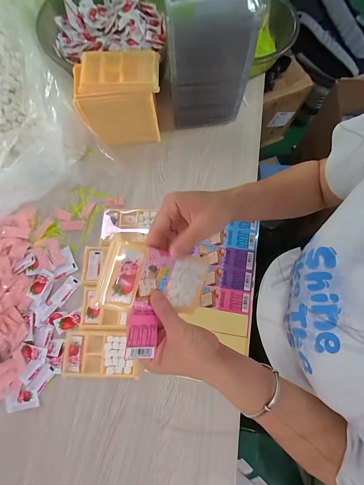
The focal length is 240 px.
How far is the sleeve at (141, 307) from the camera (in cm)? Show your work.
Edge pixels: (159, 249), (136, 359)
Physical size ≈ 12.5 cm
Size in the image = sqrt((159 - 136)^2 + (359 - 249)^2) = 112 px
Depth = focal length * physical size / size in the image = 240 * 12.5 / 112 = 26.8 cm
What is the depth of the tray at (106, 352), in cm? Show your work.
Edge pixels: (62, 365), (141, 368)
Physical size ≈ 14.0 cm
Size in the image = sqrt((141 - 62)^2 + (368 - 365)^2) = 79 px
Depth = focal length * physical size / size in the image = 240 * 14.0 / 79 = 42.5 cm
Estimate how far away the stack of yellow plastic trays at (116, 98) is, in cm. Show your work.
Edge pixels: (116, 51), (116, 146)
Physical size ≈ 19.0 cm
Size in the image = 146 - 51 = 95 px
Depth = focal length * physical size / size in the image = 240 * 19.0 / 95 = 48.0 cm
